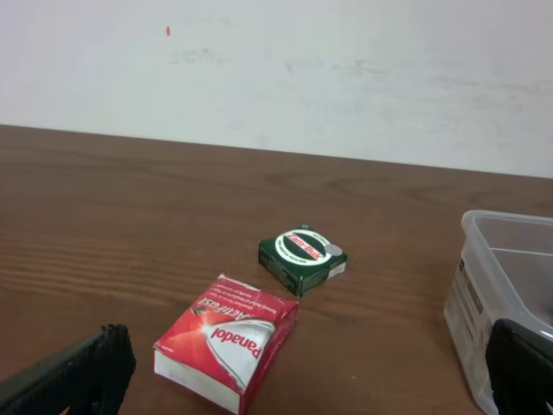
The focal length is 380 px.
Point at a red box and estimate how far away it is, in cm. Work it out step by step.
Pixel: (220, 345)
Edge pixels: (194, 391), (249, 286)
Size in the image = √((249 − 194)² + (391 − 286)²) = 119 px
Physical size ≈ 8.2 cm
Depth = focal length × physical size ÷ size in the image = 380 × 8.2 ÷ 119 = 26.2 cm
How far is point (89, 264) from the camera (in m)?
0.354
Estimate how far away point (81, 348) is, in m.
0.076
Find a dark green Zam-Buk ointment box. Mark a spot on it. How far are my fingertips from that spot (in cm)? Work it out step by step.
Where the fingertips would meet: pixel (298, 341), depth ≈ 9.5 cm
Dark green Zam-Buk ointment box: pixel (302, 258), depth ≈ 34.7 cm
Ahead = object depth − fingertip depth = 34.7 − 9.5 = 25.2 cm
Right of the fingertips ≈ 0.1 cm
Down from the fingertips ≈ 1.2 cm
Straight-line distance = √(ahead² + right² + down²) = √(25.2² + 0.1² + 1.2²) = 25.2 cm
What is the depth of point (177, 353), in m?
0.245
